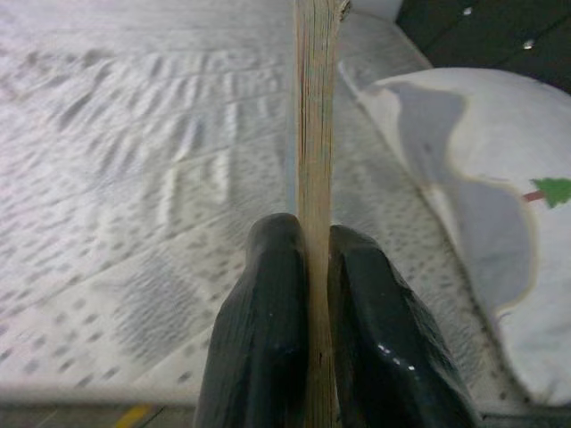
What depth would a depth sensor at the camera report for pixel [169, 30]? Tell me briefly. That's 75.3 cm.
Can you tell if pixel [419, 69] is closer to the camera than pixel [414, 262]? No.
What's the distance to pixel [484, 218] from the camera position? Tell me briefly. Its depth is about 41.4 cm.
